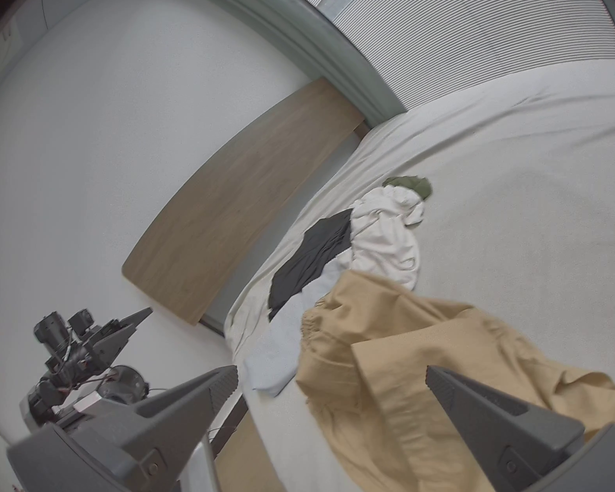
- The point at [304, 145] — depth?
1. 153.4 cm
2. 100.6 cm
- 2.
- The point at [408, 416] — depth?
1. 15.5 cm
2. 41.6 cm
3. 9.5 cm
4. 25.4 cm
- 3.
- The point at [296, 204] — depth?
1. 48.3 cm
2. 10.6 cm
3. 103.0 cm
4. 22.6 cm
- 3.
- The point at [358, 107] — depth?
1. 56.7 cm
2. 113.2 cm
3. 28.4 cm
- 2.
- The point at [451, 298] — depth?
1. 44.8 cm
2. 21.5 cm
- 2.
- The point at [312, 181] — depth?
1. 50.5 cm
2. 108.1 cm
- 2.
